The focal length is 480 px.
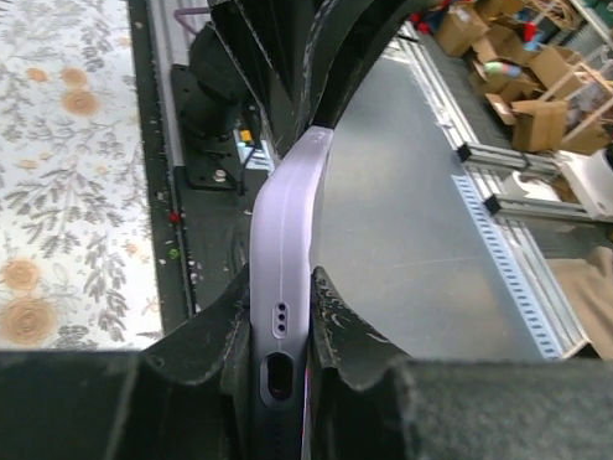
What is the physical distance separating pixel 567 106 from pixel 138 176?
3.135 meters

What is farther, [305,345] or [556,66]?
[556,66]

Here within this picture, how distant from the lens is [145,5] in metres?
0.678

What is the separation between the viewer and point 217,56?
18.93 inches

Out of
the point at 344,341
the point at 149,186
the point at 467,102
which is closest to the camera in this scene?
the point at 344,341

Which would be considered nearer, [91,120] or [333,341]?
[333,341]

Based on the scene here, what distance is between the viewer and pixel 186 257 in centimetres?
48.5

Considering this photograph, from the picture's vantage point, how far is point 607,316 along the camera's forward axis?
0.849 meters

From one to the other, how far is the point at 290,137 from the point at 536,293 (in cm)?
63.6

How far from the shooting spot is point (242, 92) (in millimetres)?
523

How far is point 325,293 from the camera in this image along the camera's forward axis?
117 millimetres

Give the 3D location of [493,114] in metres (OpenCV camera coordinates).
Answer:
(1.134, -0.701, 2.949)

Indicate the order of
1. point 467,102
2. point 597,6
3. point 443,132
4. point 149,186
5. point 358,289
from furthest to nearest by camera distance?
point 597,6, point 467,102, point 443,132, point 358,289, point 149,186

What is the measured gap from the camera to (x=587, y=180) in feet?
2.963

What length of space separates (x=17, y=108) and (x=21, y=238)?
159 millimetres

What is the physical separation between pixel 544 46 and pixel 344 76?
3.573m

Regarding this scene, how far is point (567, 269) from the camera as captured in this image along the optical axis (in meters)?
0.902

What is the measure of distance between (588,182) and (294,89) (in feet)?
2.890

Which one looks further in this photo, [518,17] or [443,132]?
[518,17]

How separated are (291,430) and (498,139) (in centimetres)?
297.0

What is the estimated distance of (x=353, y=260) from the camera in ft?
1.920

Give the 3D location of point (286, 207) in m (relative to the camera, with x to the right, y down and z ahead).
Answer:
(-0.004, -0.005, 0.097)

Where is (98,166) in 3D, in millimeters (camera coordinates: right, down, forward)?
(-217, -66, 490)
